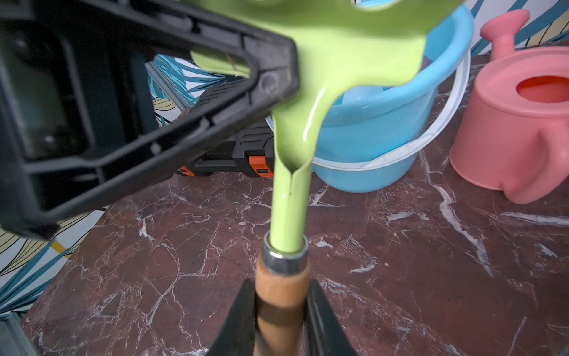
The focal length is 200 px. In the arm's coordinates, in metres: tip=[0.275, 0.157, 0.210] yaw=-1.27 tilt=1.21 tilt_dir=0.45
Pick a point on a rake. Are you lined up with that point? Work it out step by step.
Rake: pixel (281, 277)
Spot straight below the gripper: (280, 289)
Error right in the image ≈ 0.011 m
Error up in the image ≈ -0.004 m
Image right, in the arm's axes = (cos(yaw), sin(yaw)) = (cos(-1.27), sin(-1.27)) = (0.296, -0.955)
Image up, in the arm's axes = (-sin(yaw), cos(yaw)) = (0.955, 0.296)
Move = error right × image right + error up × image up = 0.011 × (0.296, -0.955) + (-0.004) × (0.955, 0.296) = (-0.001, -0.012) m
Goal = tip + move = (0.275, 0.157) + (-0.001, -0.012) = (0.274, 0.145) m
Length of the move = √((-0.001)² + (-0.012)²) = 0.012 m
Lined up (within 0.02 m)? 0.012 < 0.02, so yes
